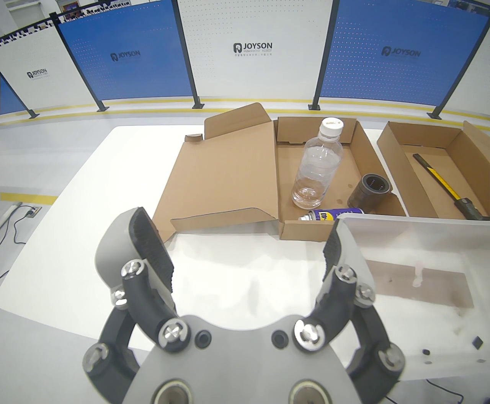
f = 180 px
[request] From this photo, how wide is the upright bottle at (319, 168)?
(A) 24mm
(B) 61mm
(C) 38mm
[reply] B
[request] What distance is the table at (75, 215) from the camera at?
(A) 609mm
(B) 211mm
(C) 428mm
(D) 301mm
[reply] C
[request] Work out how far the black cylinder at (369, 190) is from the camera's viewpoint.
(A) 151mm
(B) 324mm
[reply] B
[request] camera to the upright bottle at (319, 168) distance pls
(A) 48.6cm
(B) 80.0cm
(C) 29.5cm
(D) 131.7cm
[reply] C
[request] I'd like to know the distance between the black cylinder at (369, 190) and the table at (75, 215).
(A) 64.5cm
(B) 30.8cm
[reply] A
